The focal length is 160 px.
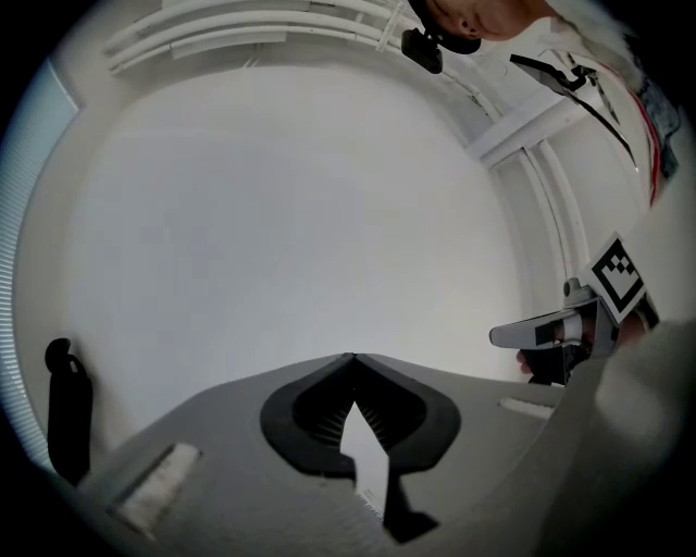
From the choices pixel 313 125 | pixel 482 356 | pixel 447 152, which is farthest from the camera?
pixel 447 152

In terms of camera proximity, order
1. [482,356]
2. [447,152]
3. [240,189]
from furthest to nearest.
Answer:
[447,152] → [482,356] → [240,189]

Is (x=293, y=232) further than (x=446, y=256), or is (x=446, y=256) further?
(x=446, y=256)

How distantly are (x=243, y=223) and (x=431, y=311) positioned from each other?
0.700 metres

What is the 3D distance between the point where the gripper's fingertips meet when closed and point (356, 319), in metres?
0.382

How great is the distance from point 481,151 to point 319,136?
121.3 centimetres

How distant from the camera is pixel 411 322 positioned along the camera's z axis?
1.779 ft

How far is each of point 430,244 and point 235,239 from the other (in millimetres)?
681

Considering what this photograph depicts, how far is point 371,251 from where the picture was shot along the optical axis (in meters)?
0.529

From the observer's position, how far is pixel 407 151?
26.42 inches

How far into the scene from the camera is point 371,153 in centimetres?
59.8

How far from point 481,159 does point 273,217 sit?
1595 mm

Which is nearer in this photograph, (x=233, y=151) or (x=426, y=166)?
(x=233, y=151)

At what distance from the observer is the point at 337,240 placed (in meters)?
0.499

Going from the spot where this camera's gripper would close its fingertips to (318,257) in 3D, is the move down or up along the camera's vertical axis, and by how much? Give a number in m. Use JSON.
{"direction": "up", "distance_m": 0.107}

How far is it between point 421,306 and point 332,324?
12.97 inches

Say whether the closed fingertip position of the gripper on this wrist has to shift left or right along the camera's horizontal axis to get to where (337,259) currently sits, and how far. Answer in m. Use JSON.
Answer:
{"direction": "left", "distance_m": 0.043}

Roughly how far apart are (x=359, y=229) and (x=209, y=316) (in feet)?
1.695

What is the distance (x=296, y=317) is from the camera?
0.432 m

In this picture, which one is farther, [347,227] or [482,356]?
[482,356]

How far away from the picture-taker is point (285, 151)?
48.7 centimetres

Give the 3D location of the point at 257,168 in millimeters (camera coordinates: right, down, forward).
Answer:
(-308, -361, 450)

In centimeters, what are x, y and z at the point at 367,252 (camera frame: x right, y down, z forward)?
(5.8, -7.3, 52.3)

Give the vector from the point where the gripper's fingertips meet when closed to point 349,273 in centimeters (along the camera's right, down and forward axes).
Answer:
(-0.7, -5.9, 38.6)

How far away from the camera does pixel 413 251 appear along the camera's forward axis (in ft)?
1.914

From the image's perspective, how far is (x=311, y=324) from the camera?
1.450ft

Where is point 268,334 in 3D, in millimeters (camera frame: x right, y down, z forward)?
(-218, 159, 402)
